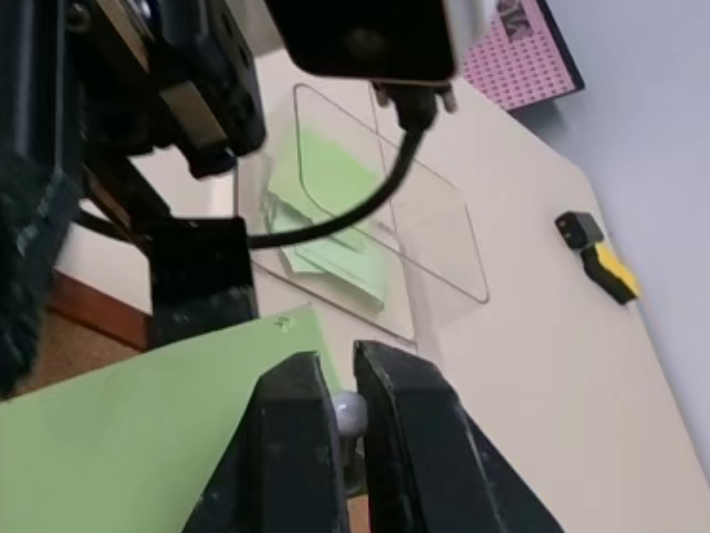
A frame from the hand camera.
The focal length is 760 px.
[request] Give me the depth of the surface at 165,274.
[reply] The distance between the lens and the surface at 165,274 is 19 centimetres.
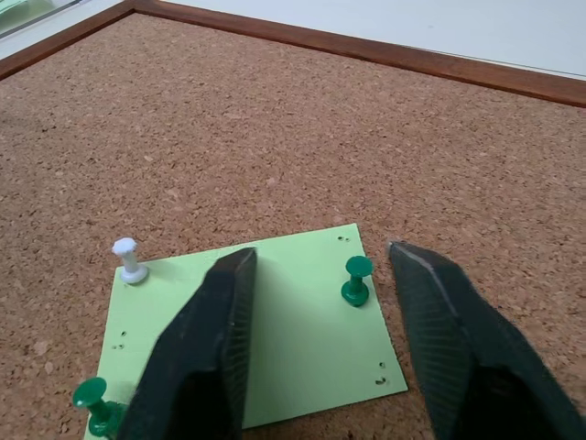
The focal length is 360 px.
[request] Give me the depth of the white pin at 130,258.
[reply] The distance between the lens and the white pin at 130,258 is 10 centimetres.
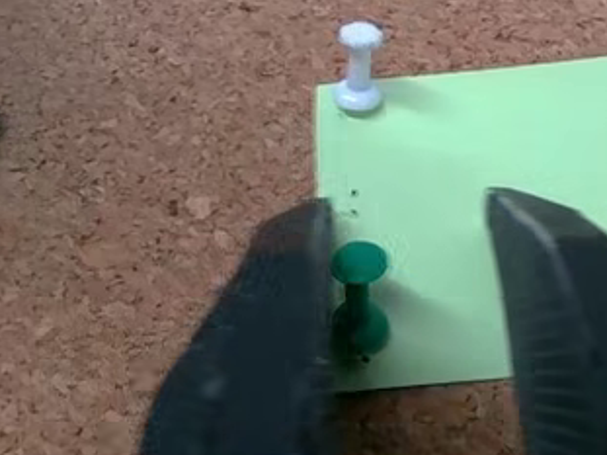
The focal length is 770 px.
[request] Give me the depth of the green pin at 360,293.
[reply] The distance between the lens and the green pin at 360,293 is 9 centimetres.
